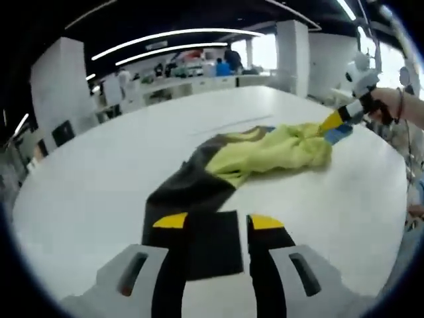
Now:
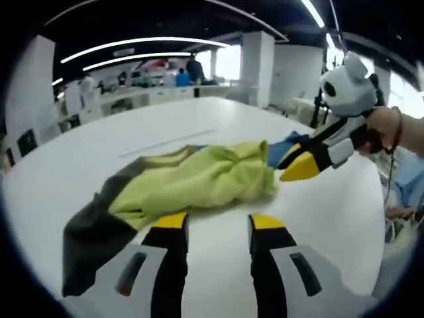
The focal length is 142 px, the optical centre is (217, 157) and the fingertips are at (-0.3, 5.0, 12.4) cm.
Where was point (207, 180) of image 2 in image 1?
[288, 148]
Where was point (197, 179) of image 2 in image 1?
[281, 147]
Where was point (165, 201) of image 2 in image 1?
[260, 162]
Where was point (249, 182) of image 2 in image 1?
[315, 153]
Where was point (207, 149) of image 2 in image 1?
[282, 127]
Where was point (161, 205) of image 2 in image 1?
[257, 165]
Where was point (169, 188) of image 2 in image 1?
[262, 153]
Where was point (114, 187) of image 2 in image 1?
[205, 156]
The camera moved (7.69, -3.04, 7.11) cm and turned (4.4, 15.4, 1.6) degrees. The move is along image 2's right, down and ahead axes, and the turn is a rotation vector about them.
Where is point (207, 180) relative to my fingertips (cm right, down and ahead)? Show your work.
In image 1: (288, 148)
Lens distortion: too large to triangulate
Depth ≈ 19.4 cm
Right of the camera ≈ -1.4 cm
Down from the camera ≈ 3.3 cm
From the fingertips = (right, down, depth) - fingertips = (-1.4, 3.3, 19.4) - (-0.3, 5.0, 12.4) = (-1.1, -1.7, 7.0) cm
Would closing now pinch that exact spot? no
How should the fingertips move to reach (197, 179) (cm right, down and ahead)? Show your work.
In image 1: (281, 147)
Lens distortion: too large to triangulate
Depth ≈ 19.1 cm
Right of the camera = (x - centre x) × depth / focal length = (197 - 217) × 19.1 / 142 = -2.7 cm
Down from the camera = (y - centre y) × depth / focal length = (179 - 157) × 19.1 / 142 = 3.0 cm
From the fingertips = (right, down, depth) - fingertips = (-2.7, 3.0, 19.1) - (-0.3, 5.0, 12.4) = (-2.4, -2.0, 6.7) cm
Would closing now pinch that exact spot? no
